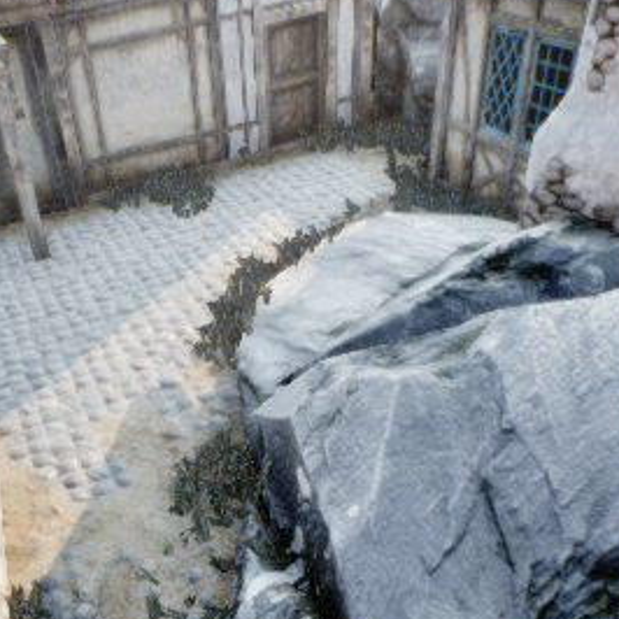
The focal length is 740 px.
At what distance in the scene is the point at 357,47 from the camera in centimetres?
1508

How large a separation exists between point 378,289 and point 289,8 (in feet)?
22.2

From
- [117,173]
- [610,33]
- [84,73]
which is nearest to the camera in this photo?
[610,33]

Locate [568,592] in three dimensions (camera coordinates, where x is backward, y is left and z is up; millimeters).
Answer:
(-5681, -1889, -2130)

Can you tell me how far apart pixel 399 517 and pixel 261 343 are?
3.68m

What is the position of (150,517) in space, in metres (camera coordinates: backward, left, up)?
(-6.81, 1.53, -2.00)

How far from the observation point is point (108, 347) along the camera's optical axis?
31.2ft

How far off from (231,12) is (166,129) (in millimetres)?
2076

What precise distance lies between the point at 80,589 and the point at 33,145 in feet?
29.8

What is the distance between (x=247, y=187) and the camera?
45.6 feet

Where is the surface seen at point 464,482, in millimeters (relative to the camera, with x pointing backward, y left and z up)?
(-5784, -1127, -1341)

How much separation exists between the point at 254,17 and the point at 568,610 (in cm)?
1122

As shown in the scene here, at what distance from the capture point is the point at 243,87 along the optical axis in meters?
14.3

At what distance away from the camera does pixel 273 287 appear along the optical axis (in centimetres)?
1022

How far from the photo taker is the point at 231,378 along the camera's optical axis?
348 inches

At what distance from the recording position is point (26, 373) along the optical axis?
29.6ft

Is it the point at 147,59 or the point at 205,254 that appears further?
the point at 147,59

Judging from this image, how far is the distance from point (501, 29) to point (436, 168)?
2.34 meters

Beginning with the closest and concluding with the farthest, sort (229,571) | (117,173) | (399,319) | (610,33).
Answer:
(229,571) < (399,319) < (610,33) < (117,173)

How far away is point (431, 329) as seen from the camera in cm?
715

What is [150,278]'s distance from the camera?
11.1 m

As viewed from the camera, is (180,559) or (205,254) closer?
(180,559)

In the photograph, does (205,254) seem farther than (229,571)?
Yes
